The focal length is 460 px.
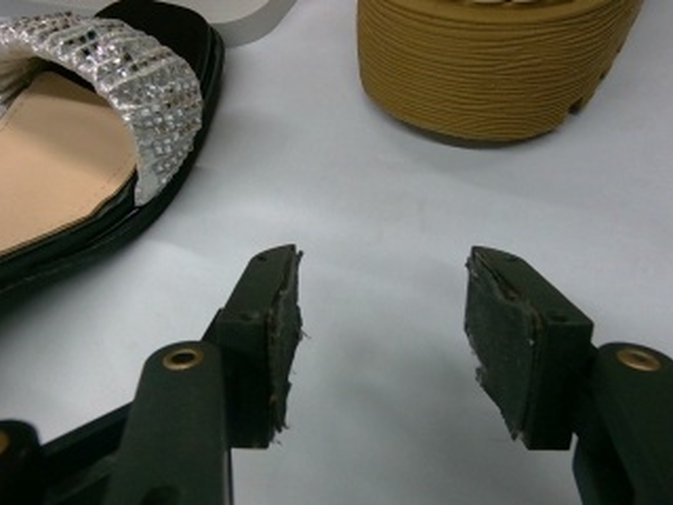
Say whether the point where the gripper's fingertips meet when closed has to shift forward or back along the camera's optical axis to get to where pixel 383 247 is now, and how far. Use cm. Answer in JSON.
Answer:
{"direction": "forward", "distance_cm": 2.6}

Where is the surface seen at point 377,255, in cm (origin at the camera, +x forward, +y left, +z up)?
(13.7, -1.2, -0.1)

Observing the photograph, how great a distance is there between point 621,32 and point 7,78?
21.9 centimetres

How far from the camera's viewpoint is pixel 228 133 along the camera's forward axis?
0.177m

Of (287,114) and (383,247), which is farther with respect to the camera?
(287,114)

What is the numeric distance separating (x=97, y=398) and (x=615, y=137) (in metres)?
0.176

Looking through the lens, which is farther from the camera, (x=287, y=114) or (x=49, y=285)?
(x=287, y=114)

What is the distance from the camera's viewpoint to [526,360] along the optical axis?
2.72 inches

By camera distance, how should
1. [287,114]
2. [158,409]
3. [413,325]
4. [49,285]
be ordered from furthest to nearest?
[287,114], [49,285], [413,325], [158,409]

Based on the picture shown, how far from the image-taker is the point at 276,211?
15.3cm

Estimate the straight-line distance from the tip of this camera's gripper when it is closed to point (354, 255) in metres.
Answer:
0.028

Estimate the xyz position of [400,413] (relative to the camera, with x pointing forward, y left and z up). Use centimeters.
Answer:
(11.2, -1.6, -4.0)

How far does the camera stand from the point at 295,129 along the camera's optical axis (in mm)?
172

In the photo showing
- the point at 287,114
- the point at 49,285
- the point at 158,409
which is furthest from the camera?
the point at 287,114

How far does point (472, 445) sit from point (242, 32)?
0.617 feet

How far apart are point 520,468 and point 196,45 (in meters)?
0.179

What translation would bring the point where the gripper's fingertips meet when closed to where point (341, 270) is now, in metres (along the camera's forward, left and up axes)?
(0.024, 0.009, 0.001)

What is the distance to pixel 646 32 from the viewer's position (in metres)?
0.172

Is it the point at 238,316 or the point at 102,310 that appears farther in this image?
the point at 102,310

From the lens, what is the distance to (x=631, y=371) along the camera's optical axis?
62 mm

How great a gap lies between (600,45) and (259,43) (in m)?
0.139

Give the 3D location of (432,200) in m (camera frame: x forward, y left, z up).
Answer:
(0.145, -0.030, 0.016)

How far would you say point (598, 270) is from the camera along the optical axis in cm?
12.4

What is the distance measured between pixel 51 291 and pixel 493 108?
0.151 meters

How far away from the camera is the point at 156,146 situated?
0.461 feet

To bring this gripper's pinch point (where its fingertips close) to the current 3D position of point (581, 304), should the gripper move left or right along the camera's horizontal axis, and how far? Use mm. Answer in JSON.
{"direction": "right", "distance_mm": 54}

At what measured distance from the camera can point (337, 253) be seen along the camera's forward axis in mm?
140
